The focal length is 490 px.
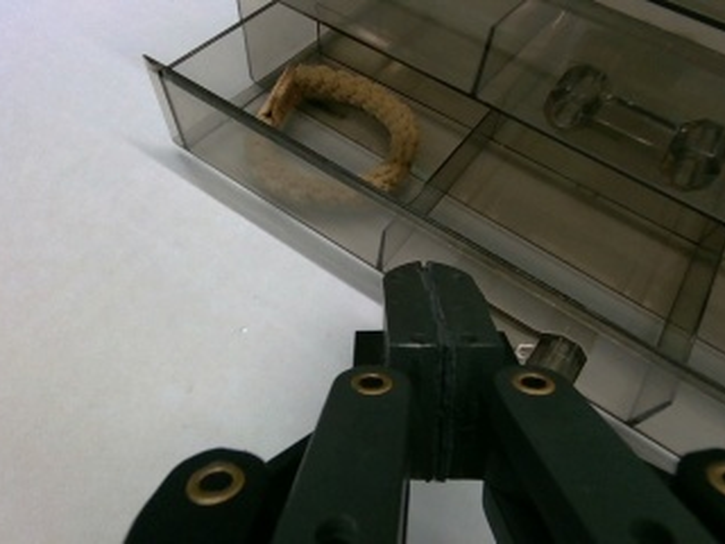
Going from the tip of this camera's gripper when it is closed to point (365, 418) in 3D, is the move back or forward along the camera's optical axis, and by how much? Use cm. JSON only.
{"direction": "back", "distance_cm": 5.0}

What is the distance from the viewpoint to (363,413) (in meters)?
0.063

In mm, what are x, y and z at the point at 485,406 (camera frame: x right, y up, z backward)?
(19, -20, -73)

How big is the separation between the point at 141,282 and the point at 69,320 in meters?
0.019

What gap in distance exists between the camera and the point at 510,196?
0.153 meters

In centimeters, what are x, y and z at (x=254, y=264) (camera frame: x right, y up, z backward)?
(-2.9, 0.2, -13.7)

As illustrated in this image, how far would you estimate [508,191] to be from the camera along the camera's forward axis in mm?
154

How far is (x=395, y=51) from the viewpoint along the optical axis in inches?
4.93

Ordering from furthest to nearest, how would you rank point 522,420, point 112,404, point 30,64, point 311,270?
point 30,64 → point 311,270 → point 112,404 → point 522,420

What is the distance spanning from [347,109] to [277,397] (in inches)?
3.98

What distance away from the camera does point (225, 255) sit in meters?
0.138

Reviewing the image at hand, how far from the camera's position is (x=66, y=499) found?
10.4cm

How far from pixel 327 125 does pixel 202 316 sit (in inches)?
3.04

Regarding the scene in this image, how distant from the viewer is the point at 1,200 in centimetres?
14.5

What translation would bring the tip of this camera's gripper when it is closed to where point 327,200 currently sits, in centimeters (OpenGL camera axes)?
(-2.4, 2.8, -3.7)

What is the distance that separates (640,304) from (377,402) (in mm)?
101

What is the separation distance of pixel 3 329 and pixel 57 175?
5.1 centimetres

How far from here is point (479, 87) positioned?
11.7 cm

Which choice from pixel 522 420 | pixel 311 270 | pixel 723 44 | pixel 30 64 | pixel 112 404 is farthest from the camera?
pixel 30 64

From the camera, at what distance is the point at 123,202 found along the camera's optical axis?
0.146m

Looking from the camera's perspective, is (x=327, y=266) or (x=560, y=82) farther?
(x=327, y=266)

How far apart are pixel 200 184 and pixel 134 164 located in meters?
0.022

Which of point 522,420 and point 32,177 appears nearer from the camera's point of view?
point 522,420

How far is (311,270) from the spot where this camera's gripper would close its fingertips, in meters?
0.037

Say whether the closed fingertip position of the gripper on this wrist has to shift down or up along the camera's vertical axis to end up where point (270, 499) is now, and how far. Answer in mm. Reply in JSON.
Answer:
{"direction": "down", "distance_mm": 19}

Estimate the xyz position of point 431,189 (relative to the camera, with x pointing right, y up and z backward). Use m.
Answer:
(0.021, 0.025, -0.147)

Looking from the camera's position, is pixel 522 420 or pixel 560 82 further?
pixel 560 82
